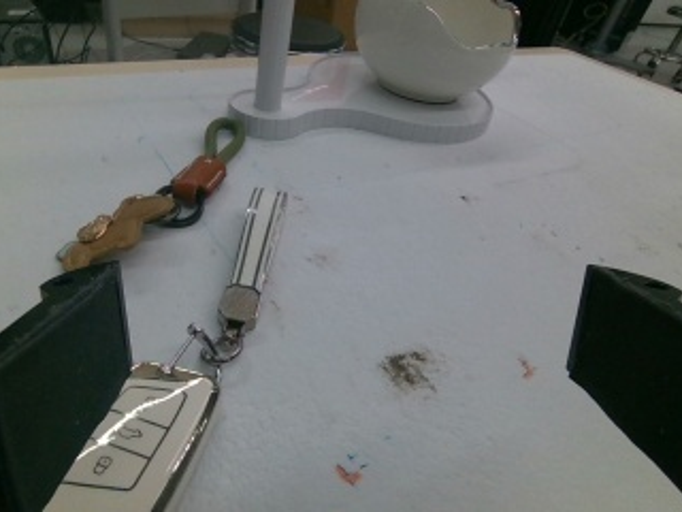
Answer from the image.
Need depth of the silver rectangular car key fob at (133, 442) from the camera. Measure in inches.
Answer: 5.5 inches, roughly.
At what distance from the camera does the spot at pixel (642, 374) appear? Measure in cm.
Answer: Its depth is about 8.1 centimeters.
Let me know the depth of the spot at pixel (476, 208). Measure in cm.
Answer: I'd estimate 31.1 centimeters.
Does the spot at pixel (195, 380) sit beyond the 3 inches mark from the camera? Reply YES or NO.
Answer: YES.
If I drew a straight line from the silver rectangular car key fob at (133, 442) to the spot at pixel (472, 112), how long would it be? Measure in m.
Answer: roughly 0.372 meters
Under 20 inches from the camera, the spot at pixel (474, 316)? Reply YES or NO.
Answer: YES.
